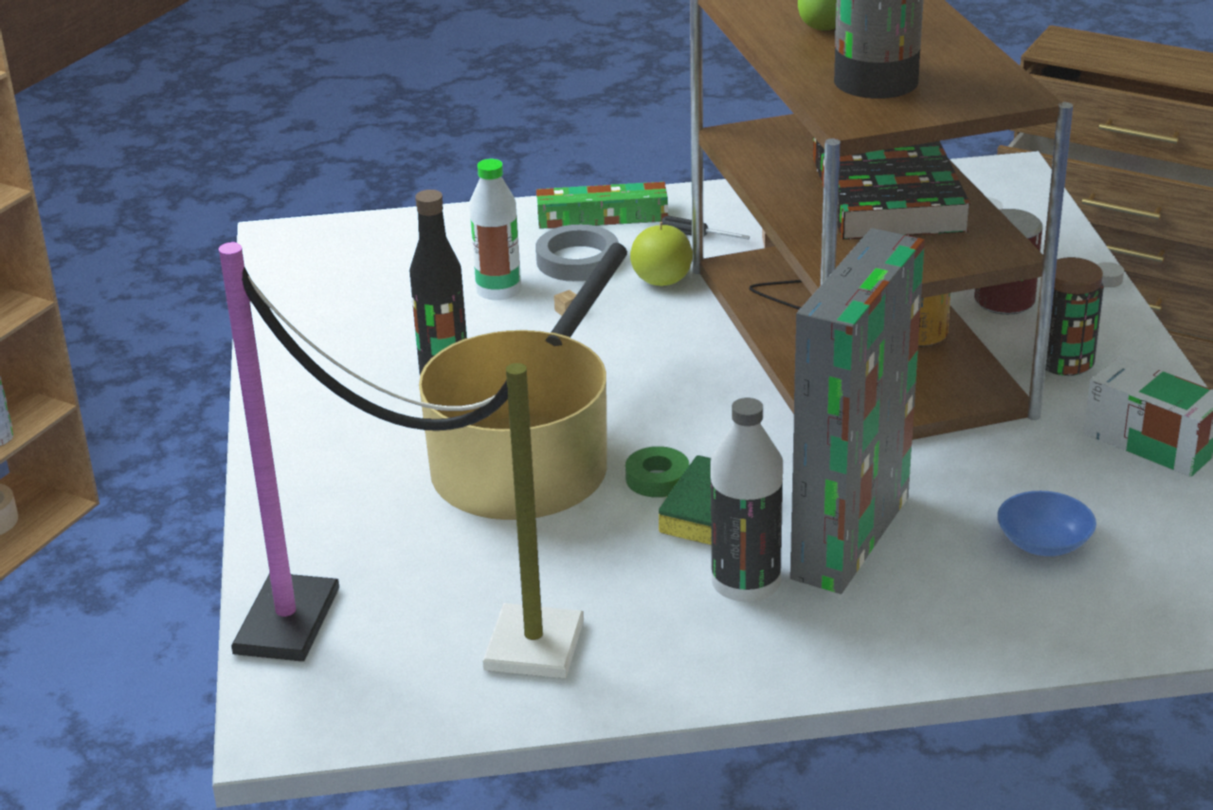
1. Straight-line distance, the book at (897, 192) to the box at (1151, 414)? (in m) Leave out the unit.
0.36
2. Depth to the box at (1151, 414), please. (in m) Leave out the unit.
2.13
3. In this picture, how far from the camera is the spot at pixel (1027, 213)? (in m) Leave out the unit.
2.41
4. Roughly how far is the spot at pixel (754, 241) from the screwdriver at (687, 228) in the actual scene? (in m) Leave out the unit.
0.09
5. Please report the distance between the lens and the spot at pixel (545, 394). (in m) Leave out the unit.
2.25
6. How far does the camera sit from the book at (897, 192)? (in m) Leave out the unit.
2.20
